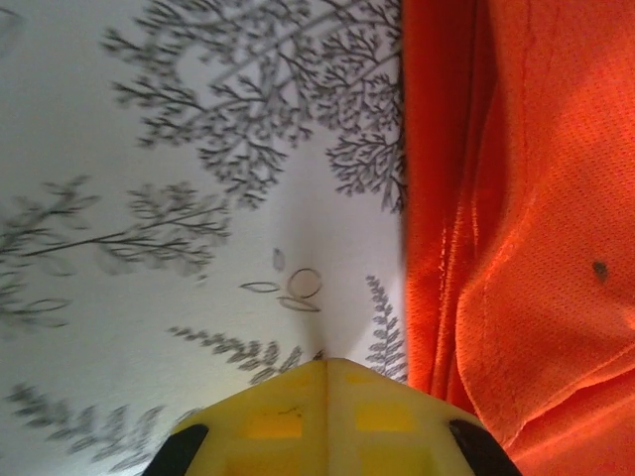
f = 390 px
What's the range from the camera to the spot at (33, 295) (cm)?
Approximately 6 centimeters.
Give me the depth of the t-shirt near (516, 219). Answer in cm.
About 9 centimeters from the camera.
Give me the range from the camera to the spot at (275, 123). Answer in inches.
Around 3 inches.
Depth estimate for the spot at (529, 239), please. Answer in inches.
Approximately 4 inches.
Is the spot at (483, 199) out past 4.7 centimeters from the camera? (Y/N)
Y
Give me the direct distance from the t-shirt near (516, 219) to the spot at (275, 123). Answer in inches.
2 inches
